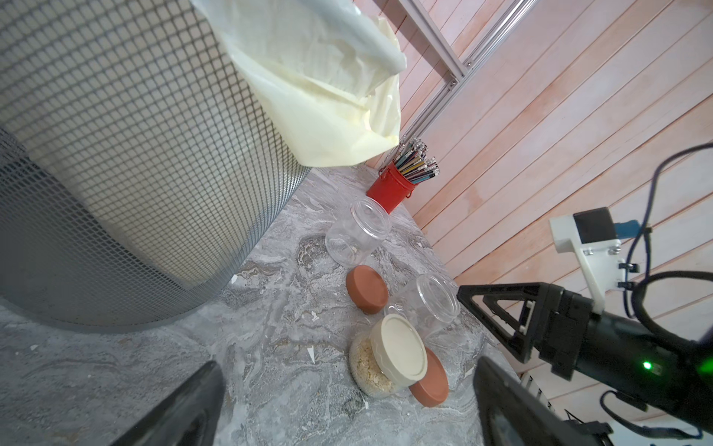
Operator: With pixel x growing to the right, is the gripper's x-coordinate smaller or larger than the closed jar's in the camera image?
Robot: smaller
Operator: Suppose the picture is rotated 180 degrees. Which side of the gripper would the closed jar then be on, left or right?
Robot: left
